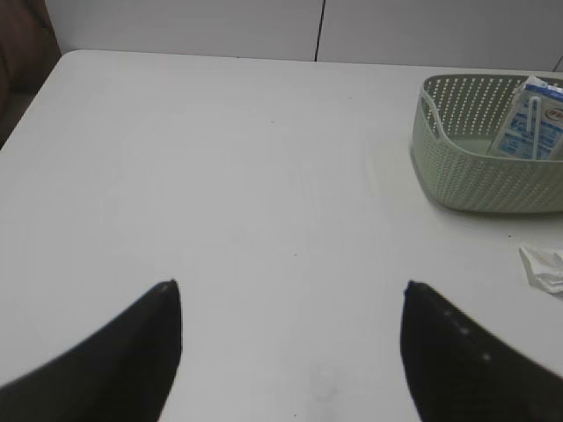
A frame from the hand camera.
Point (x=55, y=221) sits 432 mm from the camera.
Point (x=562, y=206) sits 461 mm from the camera.
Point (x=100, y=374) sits 74 mm from the camera.
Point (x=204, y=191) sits 469 mm from the camera.
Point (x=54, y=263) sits 398 mm from the camera.
